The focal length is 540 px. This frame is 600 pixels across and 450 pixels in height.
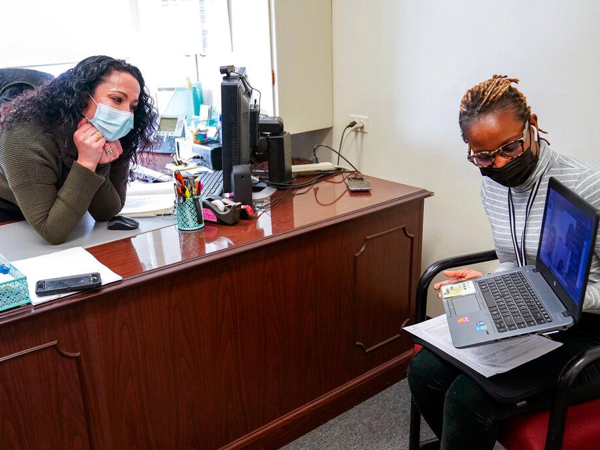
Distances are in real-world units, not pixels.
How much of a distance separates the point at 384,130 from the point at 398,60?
281 mm

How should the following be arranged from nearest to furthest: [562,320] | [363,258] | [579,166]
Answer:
[562,320] < [579,166] < [363,258]

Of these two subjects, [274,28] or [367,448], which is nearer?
[367,448]

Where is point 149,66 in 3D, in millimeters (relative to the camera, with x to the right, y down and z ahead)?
(-849, -894, 3017)

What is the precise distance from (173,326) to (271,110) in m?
1.21

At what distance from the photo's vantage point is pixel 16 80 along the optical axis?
2.13m

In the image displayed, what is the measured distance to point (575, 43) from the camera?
1605 millimetres

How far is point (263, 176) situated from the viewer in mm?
2041

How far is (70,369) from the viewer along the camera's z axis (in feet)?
4.07

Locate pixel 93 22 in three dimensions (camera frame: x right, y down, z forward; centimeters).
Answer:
(-107, -105, 278)

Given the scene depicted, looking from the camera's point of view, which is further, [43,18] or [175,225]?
[43,18]

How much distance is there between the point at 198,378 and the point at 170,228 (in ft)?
1.42

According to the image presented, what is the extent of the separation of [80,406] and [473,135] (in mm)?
1127

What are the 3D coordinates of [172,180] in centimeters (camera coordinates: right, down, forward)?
(-50, -17, 209)

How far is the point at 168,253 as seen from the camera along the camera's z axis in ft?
4.54

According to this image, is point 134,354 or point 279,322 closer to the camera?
point 134,354

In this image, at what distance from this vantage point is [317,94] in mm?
2366

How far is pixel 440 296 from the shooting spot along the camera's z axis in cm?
133

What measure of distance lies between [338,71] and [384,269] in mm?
975

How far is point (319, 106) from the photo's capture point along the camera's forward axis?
7.85 ft

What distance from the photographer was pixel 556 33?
5.40 ft

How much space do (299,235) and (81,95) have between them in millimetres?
712

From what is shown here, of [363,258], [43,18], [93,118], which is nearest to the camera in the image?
[93,118]
